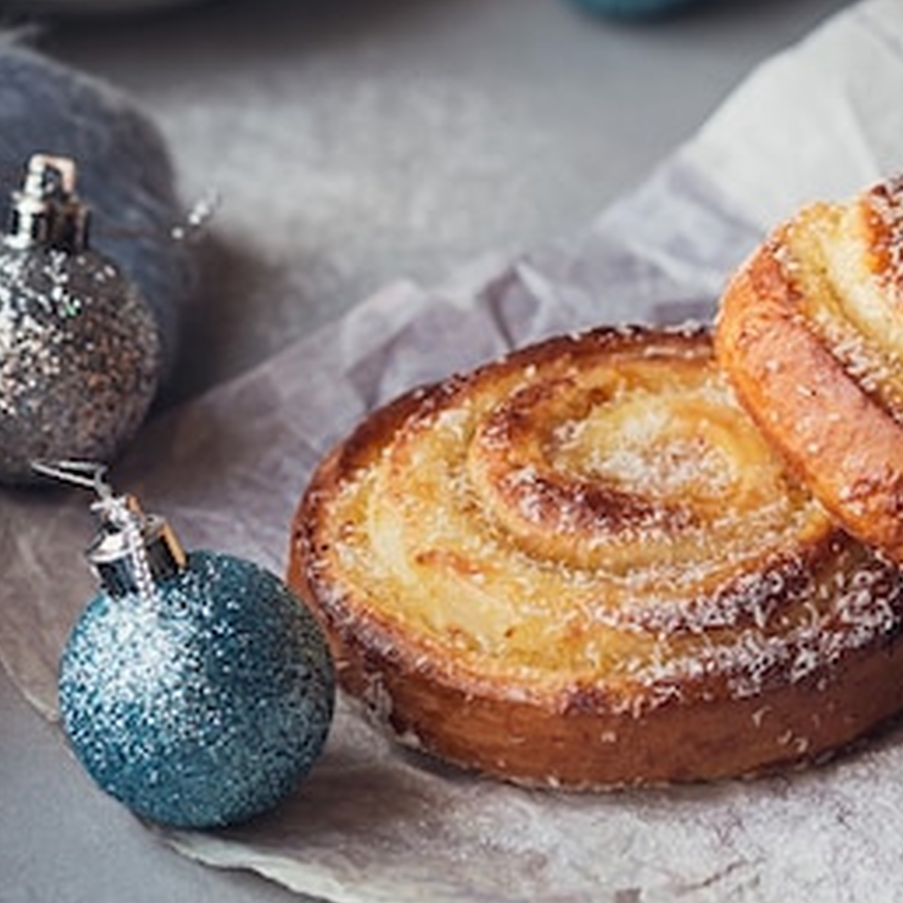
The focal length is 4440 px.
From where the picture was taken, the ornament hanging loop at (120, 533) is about 616 mm away.
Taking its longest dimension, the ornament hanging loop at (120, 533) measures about 22 mm.
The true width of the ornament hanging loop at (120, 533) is 10 mm.
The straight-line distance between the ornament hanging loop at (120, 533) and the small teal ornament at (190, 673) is 23 mm.
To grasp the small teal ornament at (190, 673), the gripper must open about 38 mm.
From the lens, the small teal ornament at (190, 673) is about 608 mm away.
